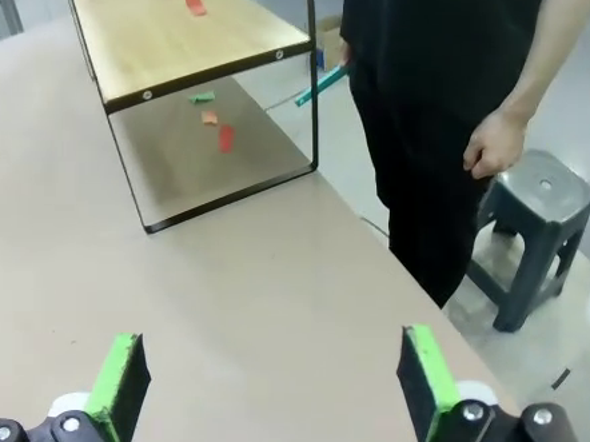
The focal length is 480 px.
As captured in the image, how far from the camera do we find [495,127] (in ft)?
2.173

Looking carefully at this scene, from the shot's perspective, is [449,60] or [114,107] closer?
[114,107]

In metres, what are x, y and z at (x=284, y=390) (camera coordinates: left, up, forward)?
(0.006, -0.136, 0.371)

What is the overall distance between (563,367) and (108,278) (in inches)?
48.73

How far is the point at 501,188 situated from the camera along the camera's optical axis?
44.61 inches

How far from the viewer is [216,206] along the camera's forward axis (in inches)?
20.30

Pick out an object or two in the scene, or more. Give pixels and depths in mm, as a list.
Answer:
- grey stool [534, 222]: 1071 mm

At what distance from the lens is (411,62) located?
2.200 feet

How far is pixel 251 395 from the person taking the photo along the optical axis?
0.368m

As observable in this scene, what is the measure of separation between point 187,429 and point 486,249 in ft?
4.218

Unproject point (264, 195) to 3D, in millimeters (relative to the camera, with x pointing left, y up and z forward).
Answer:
(33, 28, 529)

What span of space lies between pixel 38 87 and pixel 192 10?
0.402 m

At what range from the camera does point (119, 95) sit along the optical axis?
1.279 feet

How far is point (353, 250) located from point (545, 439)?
38.5cm

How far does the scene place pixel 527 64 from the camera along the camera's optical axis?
613 millimetres

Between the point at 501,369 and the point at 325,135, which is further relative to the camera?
the point at 325,135

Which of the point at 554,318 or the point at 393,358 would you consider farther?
the point at 554,318

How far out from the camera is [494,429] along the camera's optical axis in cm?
9.7
